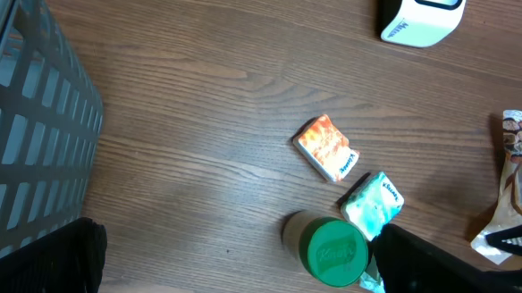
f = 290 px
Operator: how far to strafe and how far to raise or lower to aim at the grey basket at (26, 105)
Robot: 11.3 centimeters left, 1.7 centimeters up
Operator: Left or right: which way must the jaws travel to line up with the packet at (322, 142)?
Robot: Right
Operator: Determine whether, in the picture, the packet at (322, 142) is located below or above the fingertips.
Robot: Above
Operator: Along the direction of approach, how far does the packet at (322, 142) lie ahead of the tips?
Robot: 25.3 centimeters
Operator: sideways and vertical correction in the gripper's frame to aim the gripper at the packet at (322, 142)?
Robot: 10.7 centimeters right, 9.9 centimeters down
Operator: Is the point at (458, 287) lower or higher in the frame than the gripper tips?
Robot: Lower
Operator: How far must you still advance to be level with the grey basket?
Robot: 7.5 centimeters
